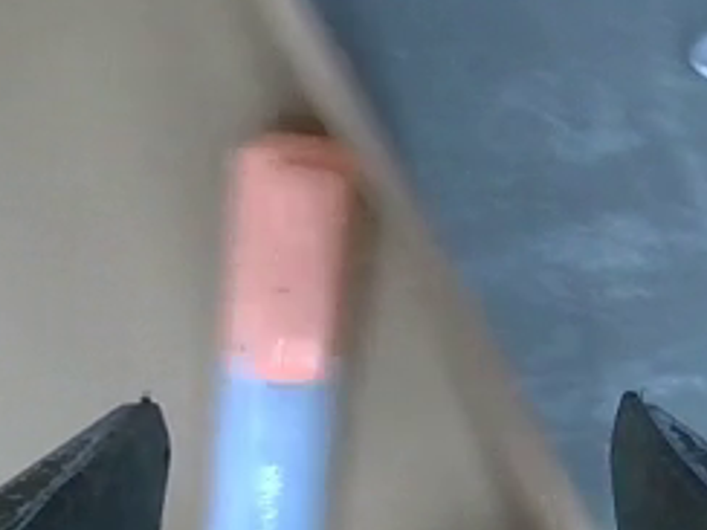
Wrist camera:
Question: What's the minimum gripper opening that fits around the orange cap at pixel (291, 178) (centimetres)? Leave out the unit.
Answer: 2.2

